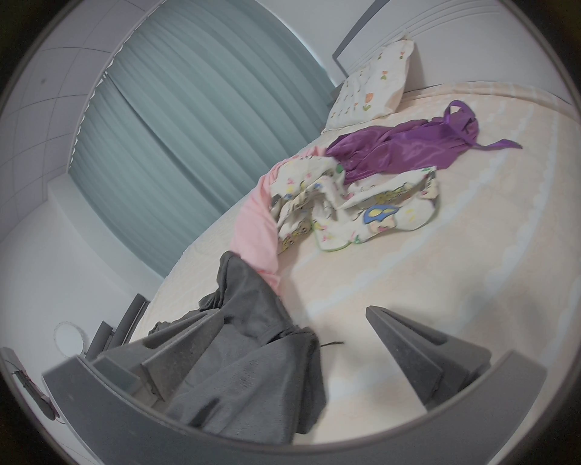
the surface at (323,153) observed depth: 0.285 metres.
depth of the surface at (408,266): 0.116 metres.
range to the surface at (189,225): 1.684 metres.
depth at the surface at (307,88): 1.088 metres.
the surface at (422,279) vs the surface at (179,199) nearer: The surface at (422,279).
Euclidean the surface at (408,266)–the surface at (422,279): 0.019 metres.
depth to the surface at (329,242): 0.199 metres.
